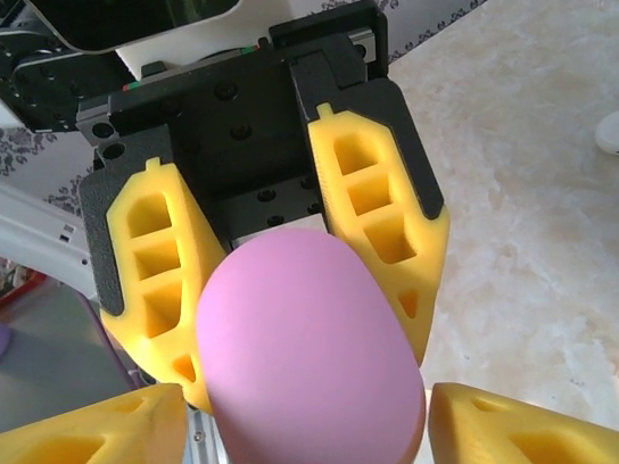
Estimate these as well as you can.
### quick q: the case @ (305, 347) under 17 cm from the cam?
Yes

### Depth estimate for the surface at (618, 238), please. (in centimeters) Number only.
39.1

### Can you tell how far the marble tabletop @ (533, 152) is from the camera? (in centimeters) Number only.
47.7

### What depth does the camera see the surface at (32, 230) at? (in centimeters) Number only.
36.8

### Report the depth difference of the surface at (512, 135) with respect to the surface at (227, 163). (in centimeters) Number only.
35.9

### Identify the one closer to the camera: the surface at (221, 278) or the surface at (426, 146).
surface at (221, 278)

### Where along the depth axis is the surface at (492, 60), counting from the camera? (in centimeters) Number only.
58.0

### What's the 3D distance the marble tabletop @ (533, 152) to the surface at (32, 230)? (in centimeters) Number only.
48.9

